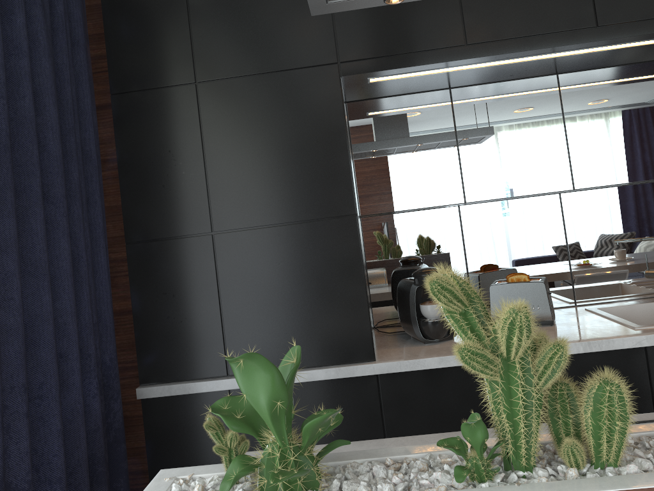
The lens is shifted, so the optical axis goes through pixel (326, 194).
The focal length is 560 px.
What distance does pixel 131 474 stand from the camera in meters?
2.20

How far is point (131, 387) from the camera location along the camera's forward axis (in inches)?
87.4

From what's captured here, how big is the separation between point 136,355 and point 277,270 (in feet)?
2.13

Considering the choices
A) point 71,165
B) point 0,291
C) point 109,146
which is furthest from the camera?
point 109,146

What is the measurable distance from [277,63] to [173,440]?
1.52m

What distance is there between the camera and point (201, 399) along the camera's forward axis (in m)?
2.19

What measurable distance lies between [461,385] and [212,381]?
94cm

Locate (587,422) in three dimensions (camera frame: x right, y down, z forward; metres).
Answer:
(0.32, 0.28, 0.69)

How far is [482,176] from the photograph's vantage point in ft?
8.61

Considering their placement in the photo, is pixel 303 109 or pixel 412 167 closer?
pixel 303 109

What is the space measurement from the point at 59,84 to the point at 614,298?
8.59 feet

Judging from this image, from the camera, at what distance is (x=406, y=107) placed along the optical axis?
8.74ft

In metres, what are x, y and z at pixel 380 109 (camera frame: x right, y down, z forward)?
(0.26, -0.41, 2.67)

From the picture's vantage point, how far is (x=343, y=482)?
28.5 inches

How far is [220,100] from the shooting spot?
2.24 meters

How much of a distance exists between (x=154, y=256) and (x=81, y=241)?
33cm

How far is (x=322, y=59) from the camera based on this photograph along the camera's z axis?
2.22 meters

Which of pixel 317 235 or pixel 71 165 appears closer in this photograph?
pixel 71 165

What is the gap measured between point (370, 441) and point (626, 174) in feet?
6.16

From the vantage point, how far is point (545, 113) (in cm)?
262

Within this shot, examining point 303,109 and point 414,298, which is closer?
point 303,109

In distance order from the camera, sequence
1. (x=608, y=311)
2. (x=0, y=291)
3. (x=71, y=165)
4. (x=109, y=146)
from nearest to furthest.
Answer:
(x=0, y=291), (x=71, y=165), (x=109, y=146), (x=608, y=311)

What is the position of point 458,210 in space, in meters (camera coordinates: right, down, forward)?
(0.66, 0.08, 2.82)
